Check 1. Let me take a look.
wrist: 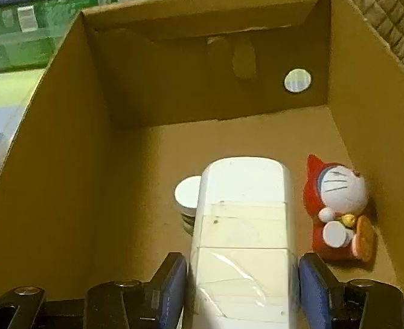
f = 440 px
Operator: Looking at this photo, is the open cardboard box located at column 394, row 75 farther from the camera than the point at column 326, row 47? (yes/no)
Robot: no
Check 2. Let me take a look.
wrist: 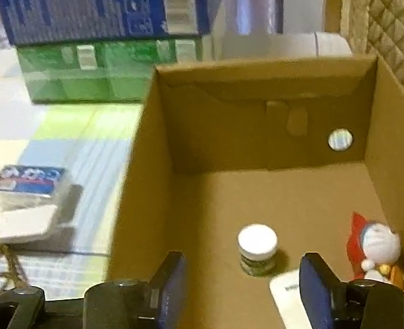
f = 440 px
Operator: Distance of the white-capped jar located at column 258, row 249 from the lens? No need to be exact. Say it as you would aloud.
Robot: thirty-six centimetres
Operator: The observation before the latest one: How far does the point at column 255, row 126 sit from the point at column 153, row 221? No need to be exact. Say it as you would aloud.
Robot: thirteen centimetres
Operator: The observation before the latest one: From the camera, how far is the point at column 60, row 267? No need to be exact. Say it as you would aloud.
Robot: twenty-six centimetres
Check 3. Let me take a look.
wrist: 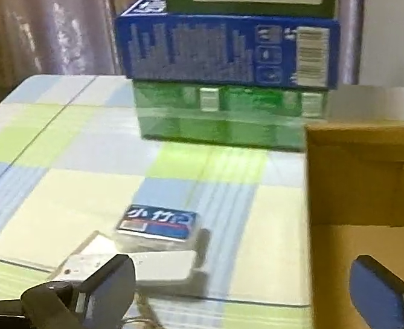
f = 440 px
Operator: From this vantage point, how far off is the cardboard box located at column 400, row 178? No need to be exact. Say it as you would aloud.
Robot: forty-three centimetres
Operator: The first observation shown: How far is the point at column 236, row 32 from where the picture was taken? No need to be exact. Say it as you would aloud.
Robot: thirty-six centimetres
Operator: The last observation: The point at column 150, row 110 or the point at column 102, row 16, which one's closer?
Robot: the point at column 150, row 110
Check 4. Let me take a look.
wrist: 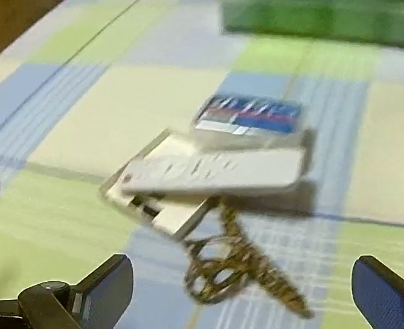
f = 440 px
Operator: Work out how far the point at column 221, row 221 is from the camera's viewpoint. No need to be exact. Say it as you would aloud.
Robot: thirty-two centimetres
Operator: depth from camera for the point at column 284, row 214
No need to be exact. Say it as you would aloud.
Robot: thirty-two centimetres
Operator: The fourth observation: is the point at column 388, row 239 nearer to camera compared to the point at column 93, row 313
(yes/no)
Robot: no
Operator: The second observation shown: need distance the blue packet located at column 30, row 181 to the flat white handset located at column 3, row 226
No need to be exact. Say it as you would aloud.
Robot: six centimetres
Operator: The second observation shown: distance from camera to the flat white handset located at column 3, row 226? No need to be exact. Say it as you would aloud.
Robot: forty-one centimetres
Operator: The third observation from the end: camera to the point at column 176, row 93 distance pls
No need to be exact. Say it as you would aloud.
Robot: forty-two centimetres
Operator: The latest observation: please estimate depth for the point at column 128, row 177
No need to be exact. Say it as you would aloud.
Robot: thirty-six centimetres
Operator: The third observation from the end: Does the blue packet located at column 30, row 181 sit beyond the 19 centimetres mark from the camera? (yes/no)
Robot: yes
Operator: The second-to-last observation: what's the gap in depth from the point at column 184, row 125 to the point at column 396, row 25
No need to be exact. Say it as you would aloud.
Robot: twenty-nine centimetres
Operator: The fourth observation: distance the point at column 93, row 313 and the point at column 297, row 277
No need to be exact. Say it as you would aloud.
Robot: twenty centimetres
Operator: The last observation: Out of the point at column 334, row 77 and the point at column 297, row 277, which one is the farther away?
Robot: the point at column 334, row 77
